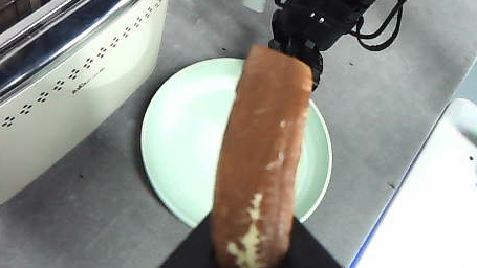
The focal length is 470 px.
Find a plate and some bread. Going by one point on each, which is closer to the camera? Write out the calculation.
Plate: at (186, 146), depth: about 49.5 cm
Bread: at (260, 150), depth: about 8.7 cm
Depths: 8.7 < 49.5
Answer: bread
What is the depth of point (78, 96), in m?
0.373
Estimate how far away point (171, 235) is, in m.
0.451
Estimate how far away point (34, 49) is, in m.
0.303
